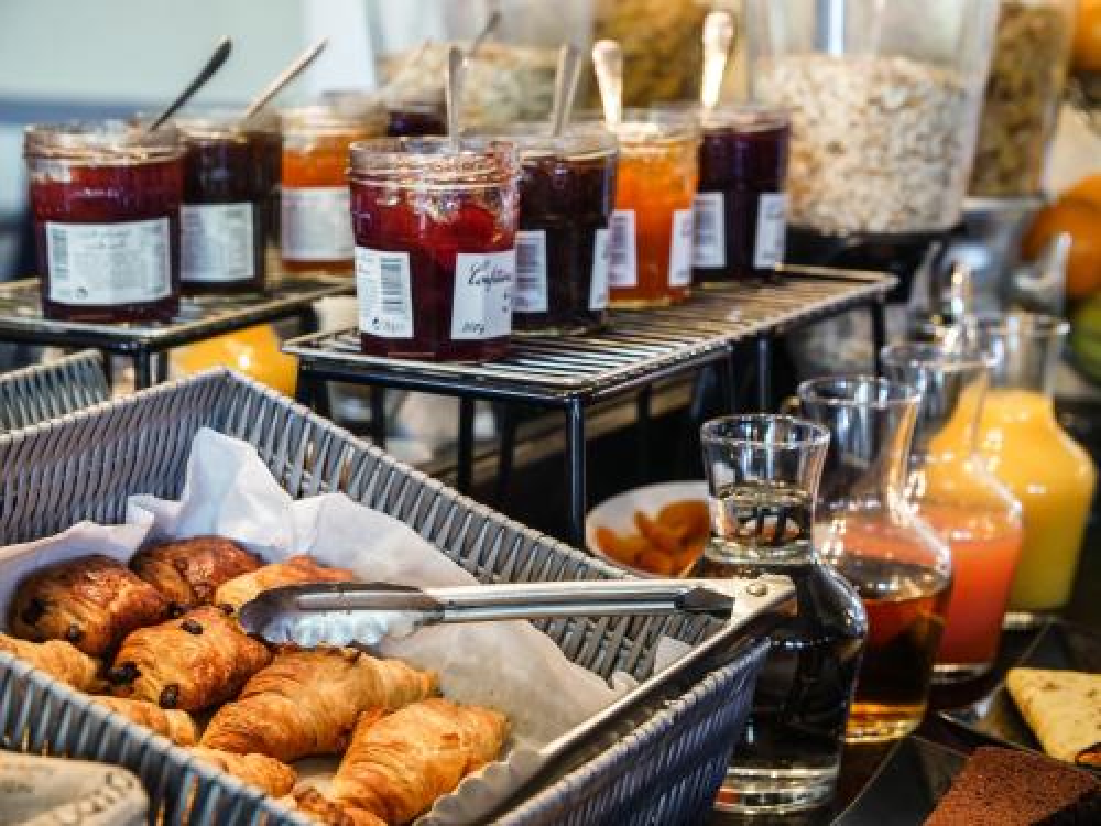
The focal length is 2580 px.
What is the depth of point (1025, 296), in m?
1.863
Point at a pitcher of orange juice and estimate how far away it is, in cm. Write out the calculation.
Location: (958, 498)
Edges: (936, 344), (985, 670)
Size in pixels = sqrt((985 - 936)^2 + (670 - 344)^2) = 330 px
Actual size ≈ 17.8 cm
Depth = focal length * actual size / size in pixels = 2580 * 17.8 / 330 = 139.2 cm
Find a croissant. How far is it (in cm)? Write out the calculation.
Location: (313, 701)
Edges: (203, 734), (434, 675)
Size in pixels = sqrt((434 - 203)^2 + (734 - 675)^2) = 238 px
Actual size ≈ 9.8 cm
Depth = focal length * actual size / size in pixels = 2580 * 9.8 / 238 = 106.2 cm
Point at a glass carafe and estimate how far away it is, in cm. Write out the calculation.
Location: (800, 646)
Edges: (760, 417), (800, 809)
Size in pixels = sqrt((800 - 760)^2 + (809 - 417)^2) = 394 px
Actual size ≈ 17.9 cm
Depth = focal length * actual size / size in pixels = 2580 * 17.9 / 394 = 117.2 cm
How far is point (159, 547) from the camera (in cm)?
116.9
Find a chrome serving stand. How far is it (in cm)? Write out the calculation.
Location: (602, 360)
Edges: (302, 399), (879, 307)
Size in pixels = sqrt((879 - 302)^2 + (399 - 307)^2) = 584 px
Actual size ≈ 29.0 cm
Depth = focal length * actual size / size in pixels = 2580 * 29.0 / 584 = 128.1 cm
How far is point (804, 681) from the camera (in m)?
1.171
